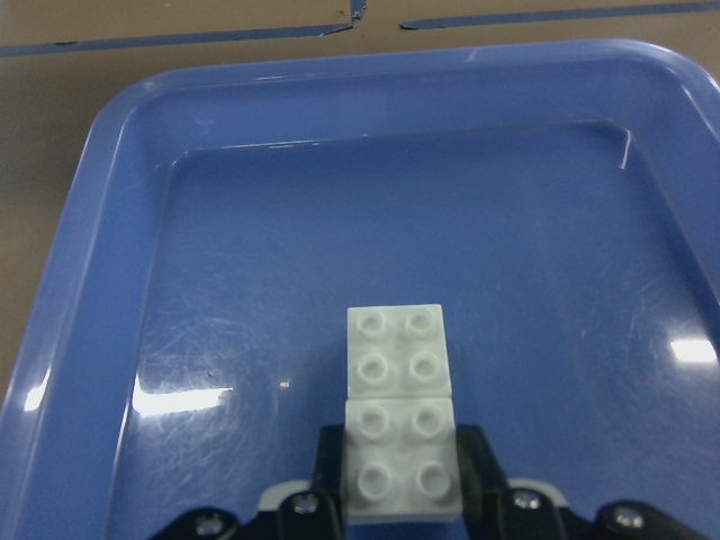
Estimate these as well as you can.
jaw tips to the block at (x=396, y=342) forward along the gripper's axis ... 14 mm
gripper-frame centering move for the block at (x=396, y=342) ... 1 mm left, then 33 mm up
